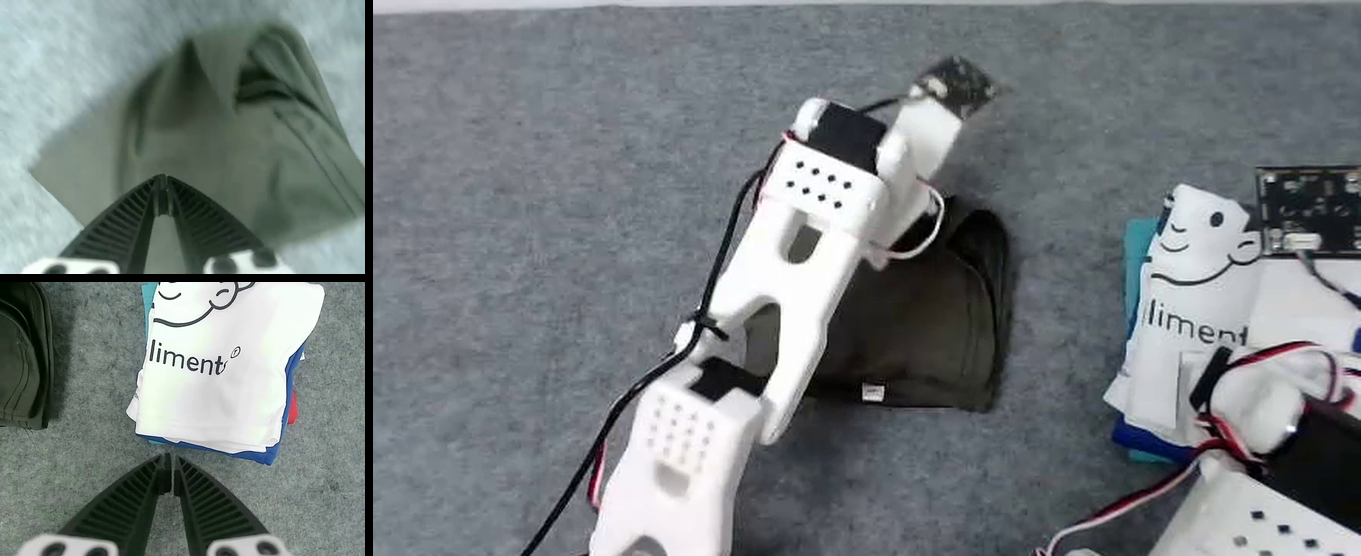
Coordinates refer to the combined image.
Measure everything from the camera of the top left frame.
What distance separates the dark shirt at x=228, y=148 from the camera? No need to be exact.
approx. 16 cm
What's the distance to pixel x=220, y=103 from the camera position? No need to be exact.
approx. 15 cm
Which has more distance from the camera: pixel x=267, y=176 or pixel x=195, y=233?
pixel x=267, y=176
